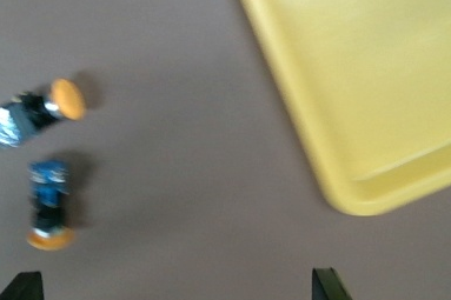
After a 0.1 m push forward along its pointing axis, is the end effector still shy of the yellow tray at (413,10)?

Yes

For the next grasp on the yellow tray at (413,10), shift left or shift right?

Right

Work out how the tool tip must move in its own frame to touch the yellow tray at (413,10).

0.196 m to the right / 0.122 m up / 0.254 m forward

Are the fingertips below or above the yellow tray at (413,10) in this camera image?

Below

